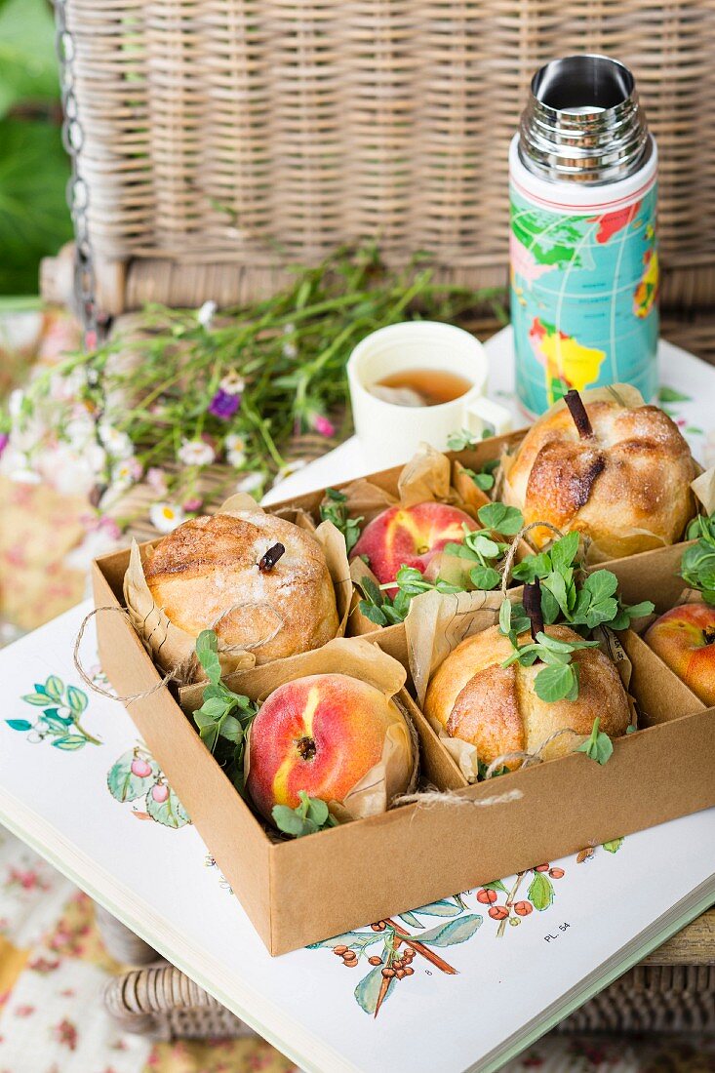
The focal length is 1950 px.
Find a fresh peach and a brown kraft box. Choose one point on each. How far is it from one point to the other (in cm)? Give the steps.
Fresh peach: pixel (323, 740), depth: about 90.4 cm
Brown kraft box: pixel (424, 830), depth: about 89.6 cm
Gap across the image: about 6.2 cm
Depth gap = 90.4 - 89.6 = 0.8 cm
Straight-line distance = sqrt(gap across the image^2 + depth gap^2) = sqrt(6.2^2 + 0.8^2) = 6.3 cm
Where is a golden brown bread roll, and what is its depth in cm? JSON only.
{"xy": [514, 698], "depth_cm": 91.4}
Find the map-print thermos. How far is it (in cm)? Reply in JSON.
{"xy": [583, 233], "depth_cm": 110.7}
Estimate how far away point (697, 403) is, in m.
1.249
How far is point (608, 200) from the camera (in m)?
1.095
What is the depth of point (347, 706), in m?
0.913
